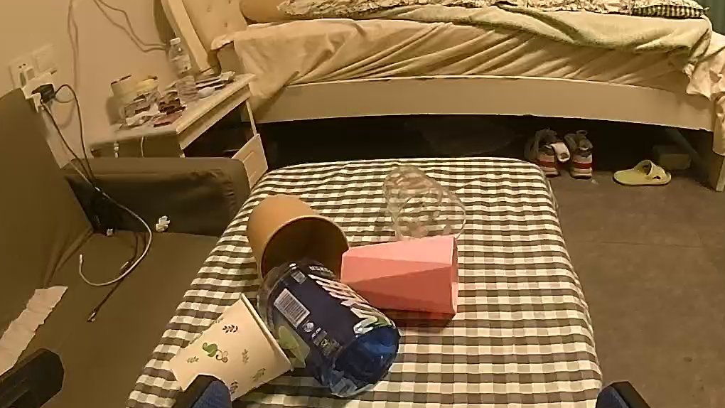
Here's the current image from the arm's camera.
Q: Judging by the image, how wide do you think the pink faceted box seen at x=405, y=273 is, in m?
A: Best guess: 0.058m.
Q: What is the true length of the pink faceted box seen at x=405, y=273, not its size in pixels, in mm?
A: It measures roughly 98mm.
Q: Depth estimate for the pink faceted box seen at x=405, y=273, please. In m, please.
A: Estimated at 0.350m.
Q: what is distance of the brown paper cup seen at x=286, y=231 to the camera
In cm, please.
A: Estimated at 36.9cm.
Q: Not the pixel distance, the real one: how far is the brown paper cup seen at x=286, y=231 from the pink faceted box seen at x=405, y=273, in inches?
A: I'd say 4.4in.
